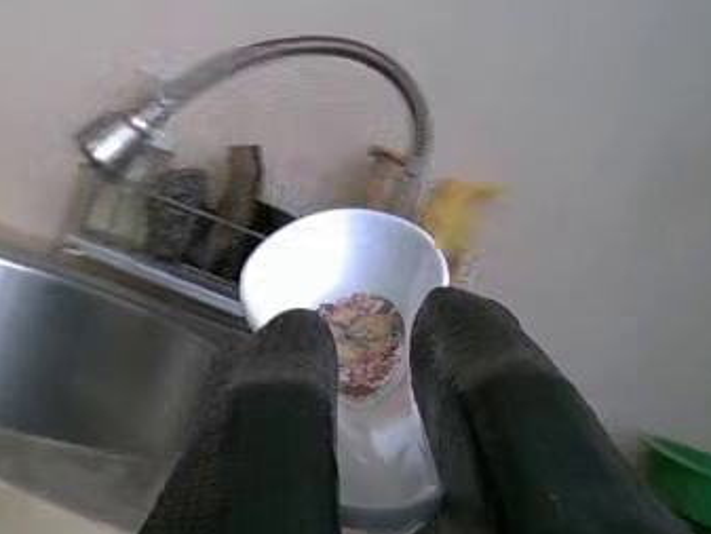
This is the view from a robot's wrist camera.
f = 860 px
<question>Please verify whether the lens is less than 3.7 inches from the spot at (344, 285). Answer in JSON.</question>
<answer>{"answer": false}</answer>
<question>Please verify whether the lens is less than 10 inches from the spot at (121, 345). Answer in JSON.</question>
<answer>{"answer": false}</answer>
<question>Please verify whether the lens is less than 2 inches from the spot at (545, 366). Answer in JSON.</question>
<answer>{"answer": false}</answer>
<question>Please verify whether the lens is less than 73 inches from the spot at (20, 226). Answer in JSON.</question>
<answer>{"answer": true}</answer>
